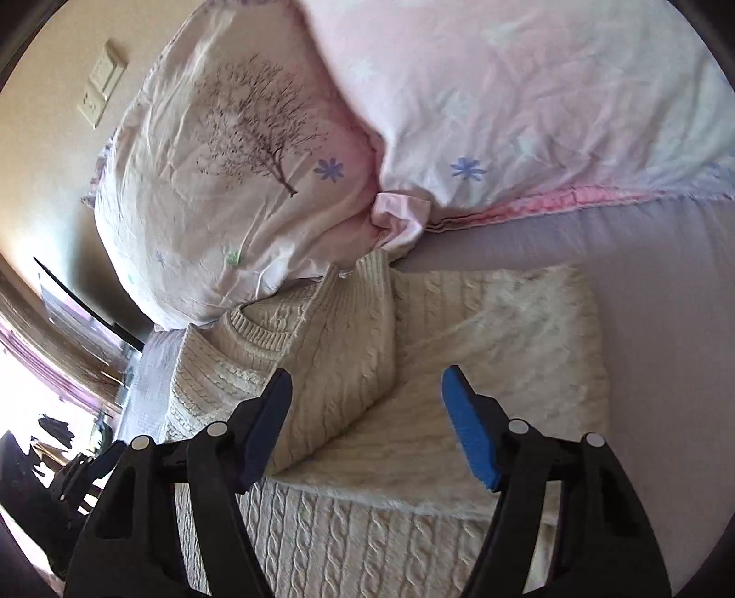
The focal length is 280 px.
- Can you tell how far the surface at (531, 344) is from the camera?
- Somewhere near 144 millimetres.
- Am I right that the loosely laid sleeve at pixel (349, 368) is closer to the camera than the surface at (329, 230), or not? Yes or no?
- yes
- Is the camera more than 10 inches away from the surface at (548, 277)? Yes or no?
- no
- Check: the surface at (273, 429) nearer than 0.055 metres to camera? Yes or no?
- no
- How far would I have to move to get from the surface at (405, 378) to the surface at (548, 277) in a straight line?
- 119 millimetres
